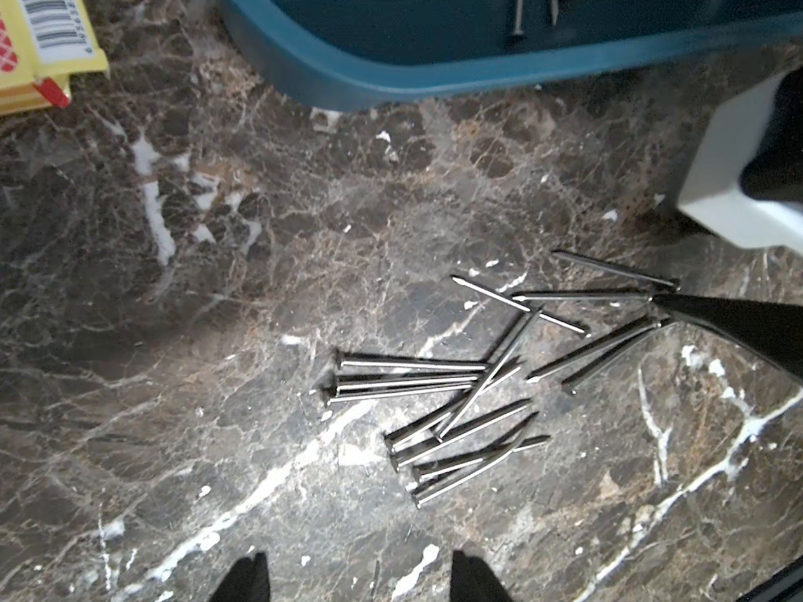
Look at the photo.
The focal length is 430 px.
Compute the distance along the gripper's forward axis from the finger tips to the nails @ x=455, y=400. I need it in cm. Format: JSON -> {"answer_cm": 9.8}
Which direction, left or right, aligns the end effector with the nails @ x=455, y=400? Format: JSON -> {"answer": "right"}
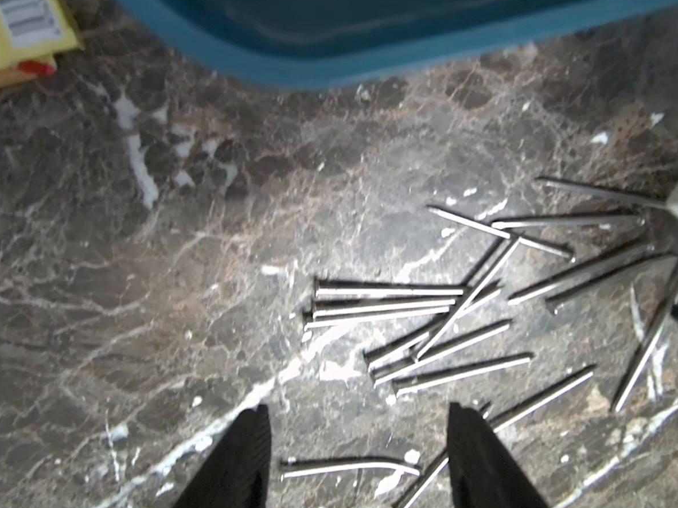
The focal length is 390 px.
Compute the distance along the gripper's forward axis from the finger tips to the bent nail @ x=351, y=465. I need it in cm. Format: JSON -> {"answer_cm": 5.4}
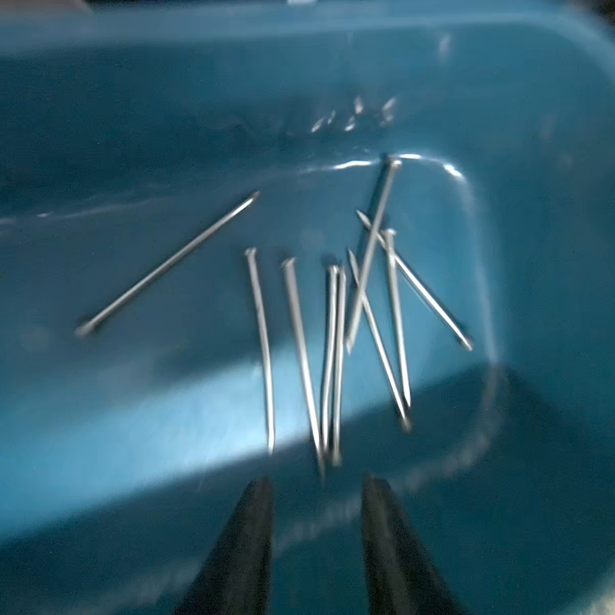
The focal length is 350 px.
Compute the distance along the gripper's forward axis from the finger tips to the teal storage box @ x=581, y=224. I need it in cm. Format: JSON -> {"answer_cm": 4.9}
